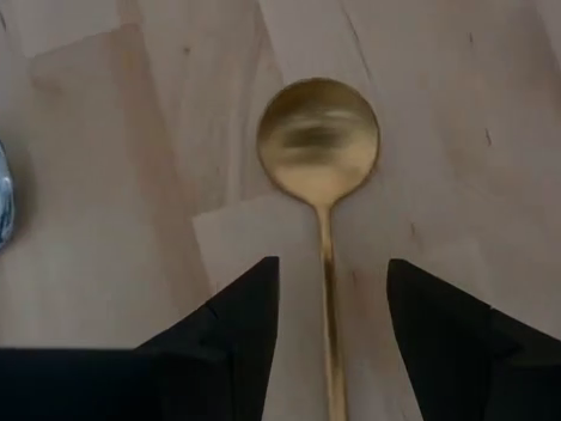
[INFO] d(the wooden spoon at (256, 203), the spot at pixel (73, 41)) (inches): Not in the image.
